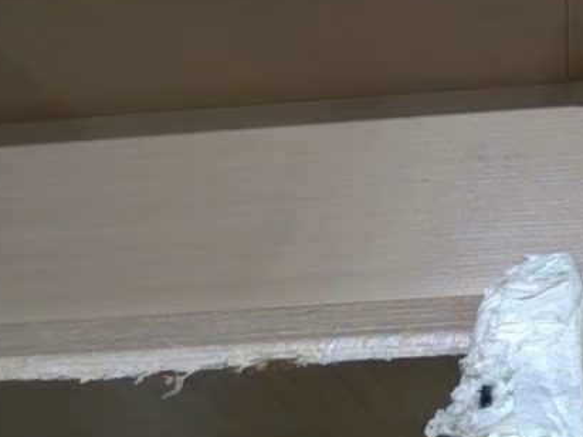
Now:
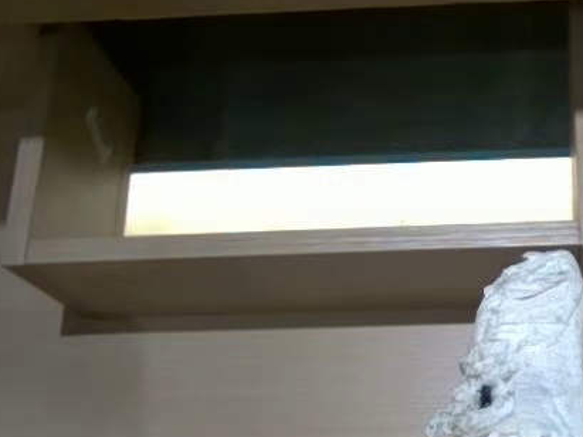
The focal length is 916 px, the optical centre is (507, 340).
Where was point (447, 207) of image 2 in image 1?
out of view
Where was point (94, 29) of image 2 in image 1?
out of view
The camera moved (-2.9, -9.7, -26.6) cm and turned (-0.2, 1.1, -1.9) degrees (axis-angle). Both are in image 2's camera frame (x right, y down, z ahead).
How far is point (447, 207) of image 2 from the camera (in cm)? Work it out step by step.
Same point in image 1: out of view, so can't triangulate
Depth by eye ~ 78.5 cm
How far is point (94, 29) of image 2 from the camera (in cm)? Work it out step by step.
Same point in image 1: out of view, so can't triangulate
Depth by eye ~ 72.7 cm
